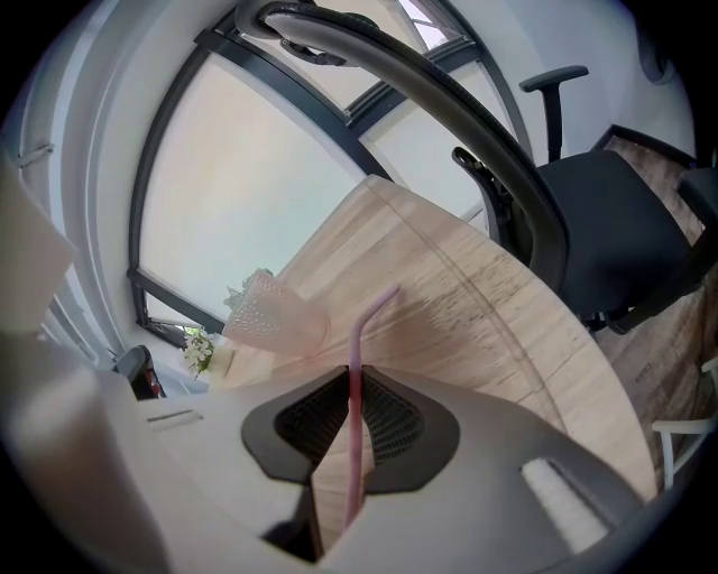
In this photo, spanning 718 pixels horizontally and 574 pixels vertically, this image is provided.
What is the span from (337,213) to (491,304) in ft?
1.50

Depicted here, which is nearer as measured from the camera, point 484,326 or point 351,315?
point 484,326

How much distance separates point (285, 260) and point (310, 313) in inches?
36.44

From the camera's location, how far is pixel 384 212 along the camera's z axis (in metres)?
0.25

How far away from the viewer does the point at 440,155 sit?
0.69 metres

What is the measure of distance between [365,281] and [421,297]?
0.08 meters

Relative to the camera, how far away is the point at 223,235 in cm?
82.8

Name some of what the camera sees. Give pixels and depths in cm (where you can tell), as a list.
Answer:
- cup [269,317]: 15.0 cm
- straw [355,426]

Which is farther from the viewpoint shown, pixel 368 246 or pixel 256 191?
pixel 256 191

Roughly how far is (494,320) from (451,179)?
1007 millimetres

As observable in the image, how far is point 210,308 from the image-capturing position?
45.64 inches

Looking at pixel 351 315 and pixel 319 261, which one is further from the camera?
pixel 319 261

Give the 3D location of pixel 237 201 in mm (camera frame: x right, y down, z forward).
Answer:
(-636, -436, 729)

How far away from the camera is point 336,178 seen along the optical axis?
29.68 inches

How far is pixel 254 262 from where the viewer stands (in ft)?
3.20

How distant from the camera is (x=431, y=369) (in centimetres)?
9.3

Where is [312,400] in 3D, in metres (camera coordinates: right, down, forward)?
(-0.022, 0.056, 0.071)

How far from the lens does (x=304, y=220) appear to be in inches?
34.11
